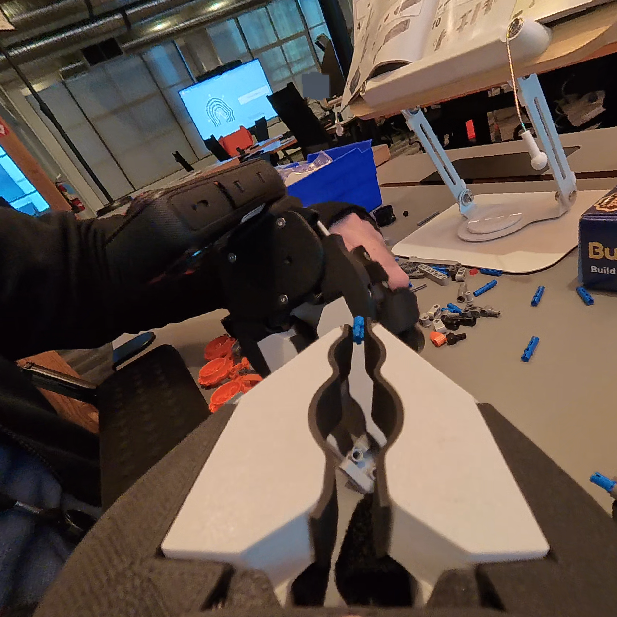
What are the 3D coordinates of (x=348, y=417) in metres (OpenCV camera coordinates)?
(0.027, 0.068, 0.233)

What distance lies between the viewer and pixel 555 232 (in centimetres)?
38.0

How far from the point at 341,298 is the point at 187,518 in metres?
0.168

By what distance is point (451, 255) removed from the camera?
1.440 ft

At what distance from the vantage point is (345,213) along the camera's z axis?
0.926ft

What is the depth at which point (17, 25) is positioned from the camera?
16.963ft

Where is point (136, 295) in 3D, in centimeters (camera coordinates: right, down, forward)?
(-16.6, -0.6, 43.4)

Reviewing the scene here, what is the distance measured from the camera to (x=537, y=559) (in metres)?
0.053

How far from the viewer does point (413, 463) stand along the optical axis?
7.3 centimetres

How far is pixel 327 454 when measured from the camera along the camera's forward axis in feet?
0.253

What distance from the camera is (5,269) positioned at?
396mm

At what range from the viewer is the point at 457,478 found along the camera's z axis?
6.9 centimetres

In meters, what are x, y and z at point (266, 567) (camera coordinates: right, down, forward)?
(-0.006, 0.043, 0.062)
